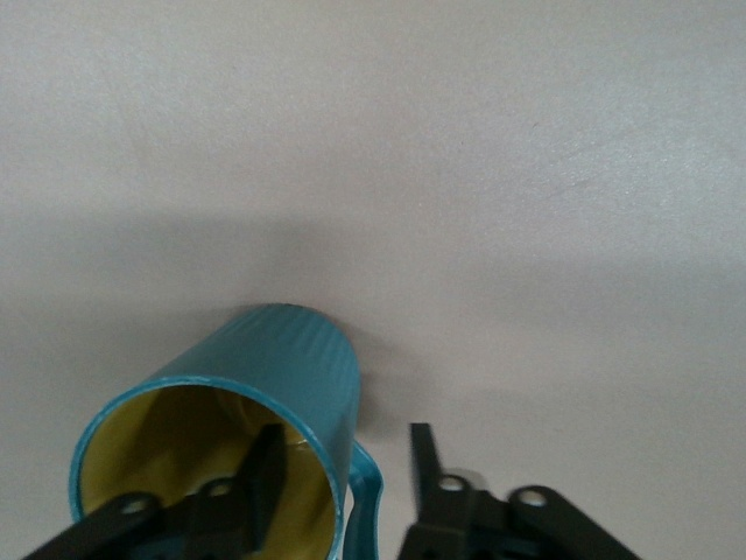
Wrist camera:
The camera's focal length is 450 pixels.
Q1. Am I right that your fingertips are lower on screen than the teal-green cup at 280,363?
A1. yes

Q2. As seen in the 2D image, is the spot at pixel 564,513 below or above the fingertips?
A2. below

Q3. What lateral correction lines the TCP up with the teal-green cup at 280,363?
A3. 20 mm to the left

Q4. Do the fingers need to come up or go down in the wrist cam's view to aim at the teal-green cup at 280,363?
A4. up

